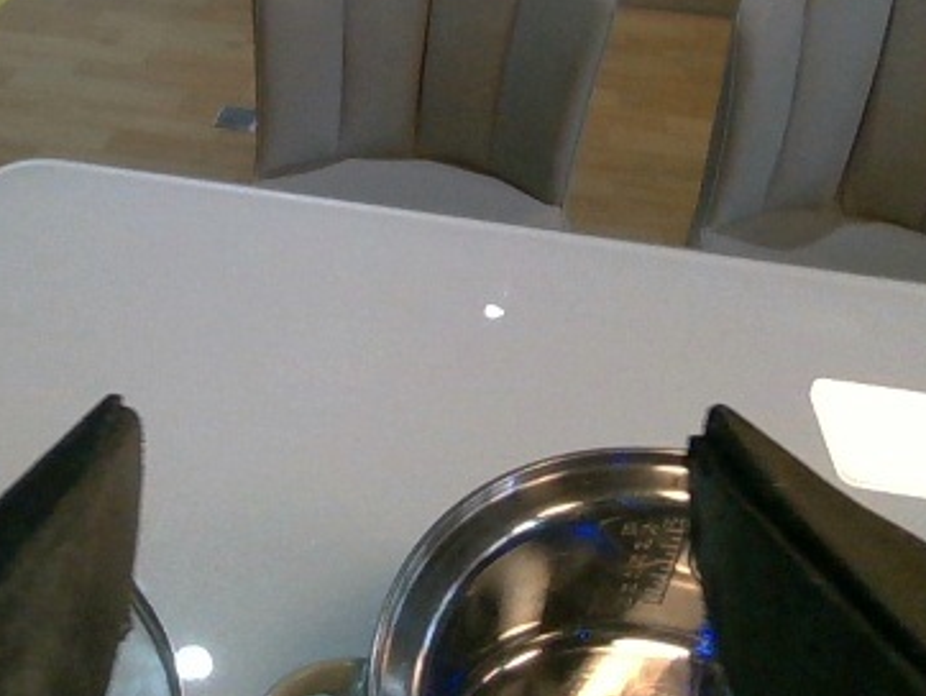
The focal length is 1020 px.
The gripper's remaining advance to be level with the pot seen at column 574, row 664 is 17.8 cm.
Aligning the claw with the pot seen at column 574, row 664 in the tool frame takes 9.2 cm right and 27.9 cm down.
